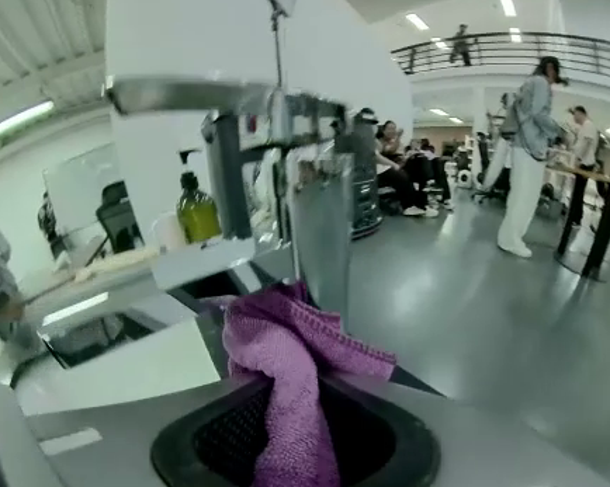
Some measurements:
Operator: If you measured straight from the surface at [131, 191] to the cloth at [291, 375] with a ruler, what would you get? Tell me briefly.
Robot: Close to 89.0 centimetres.
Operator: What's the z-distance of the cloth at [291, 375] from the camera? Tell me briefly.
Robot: Maybe 8.8 centimetres.
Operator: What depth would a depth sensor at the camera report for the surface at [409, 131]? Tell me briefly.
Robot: 333.6 centimetres from the camera.
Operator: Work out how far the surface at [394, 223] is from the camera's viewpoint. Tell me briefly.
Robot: That's 213.7 centimetres.
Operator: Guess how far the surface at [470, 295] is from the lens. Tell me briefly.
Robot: Maybe 102.1 centimetres.
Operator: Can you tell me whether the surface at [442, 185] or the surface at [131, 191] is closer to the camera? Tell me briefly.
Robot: the surface at [131, 191]
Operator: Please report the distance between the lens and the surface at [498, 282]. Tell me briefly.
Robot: Depth: 108.3 centimetres.
